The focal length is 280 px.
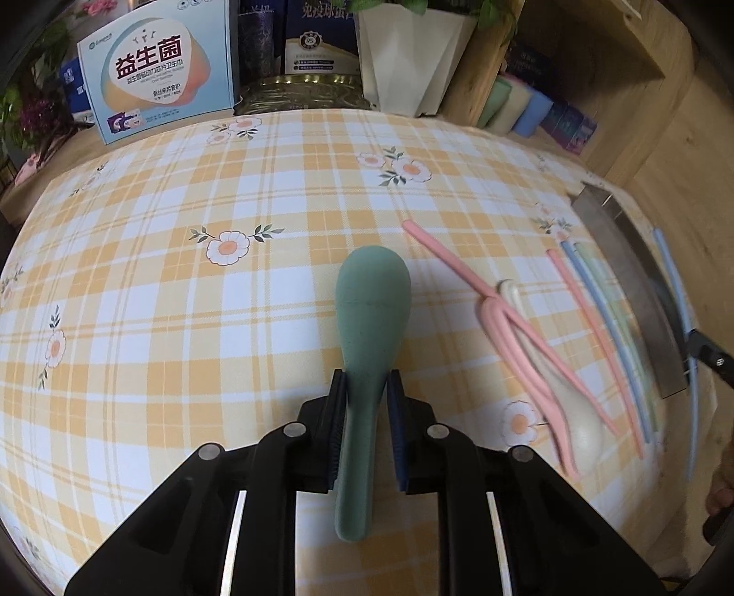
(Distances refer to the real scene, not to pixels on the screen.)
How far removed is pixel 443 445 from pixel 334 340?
91 millimetres

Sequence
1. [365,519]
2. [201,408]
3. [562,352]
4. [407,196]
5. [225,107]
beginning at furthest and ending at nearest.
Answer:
1. [225,107]
2. [407,196]
3. [562,352]
4. [201,408]
5. [365,519]

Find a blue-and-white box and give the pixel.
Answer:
(158, 74)

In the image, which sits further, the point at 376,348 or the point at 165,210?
the point at 165,210

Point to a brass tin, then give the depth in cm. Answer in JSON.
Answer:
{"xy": [303, 94], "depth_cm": 36.7}

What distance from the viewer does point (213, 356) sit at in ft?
0.445

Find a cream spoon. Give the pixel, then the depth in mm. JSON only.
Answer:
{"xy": [569, 404], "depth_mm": 151}

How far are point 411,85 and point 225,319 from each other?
1.237 ft

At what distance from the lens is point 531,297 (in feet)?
0.619

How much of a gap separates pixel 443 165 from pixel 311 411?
26.3 cm

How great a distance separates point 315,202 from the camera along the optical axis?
0.200m

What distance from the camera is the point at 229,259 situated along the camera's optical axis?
0.166 m

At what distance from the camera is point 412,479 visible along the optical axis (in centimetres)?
6.3

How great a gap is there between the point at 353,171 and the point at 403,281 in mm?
139

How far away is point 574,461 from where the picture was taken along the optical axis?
0.130m

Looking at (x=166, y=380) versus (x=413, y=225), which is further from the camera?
(x=413, y=225)

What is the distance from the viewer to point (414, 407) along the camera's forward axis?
9.2 cm

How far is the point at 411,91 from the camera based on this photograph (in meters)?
0.310

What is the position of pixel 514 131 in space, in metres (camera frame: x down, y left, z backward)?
(-0.350, -0.303, -0.432)

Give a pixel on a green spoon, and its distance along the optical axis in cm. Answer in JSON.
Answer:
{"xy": [369, 317], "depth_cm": 12.4}

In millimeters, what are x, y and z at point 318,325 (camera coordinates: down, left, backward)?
(11, 26, -154)
